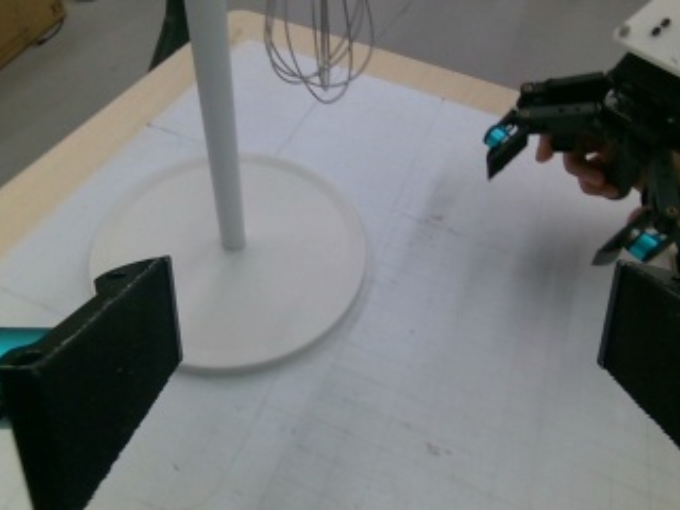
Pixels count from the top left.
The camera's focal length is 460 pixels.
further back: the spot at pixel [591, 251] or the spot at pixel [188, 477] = the spot at pixel [591, 251]
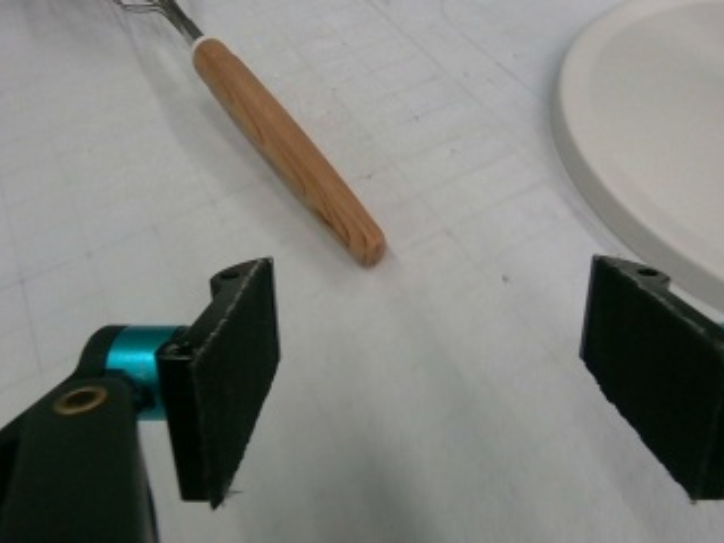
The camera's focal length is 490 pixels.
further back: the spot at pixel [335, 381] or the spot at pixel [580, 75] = the spot at pixel [580, 75]
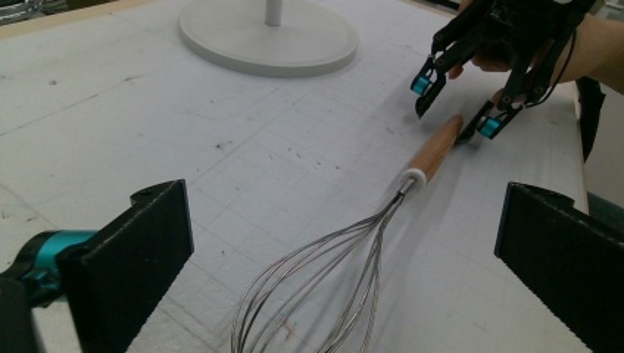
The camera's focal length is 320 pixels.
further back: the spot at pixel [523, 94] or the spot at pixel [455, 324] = the spot at pixel [523, 94]
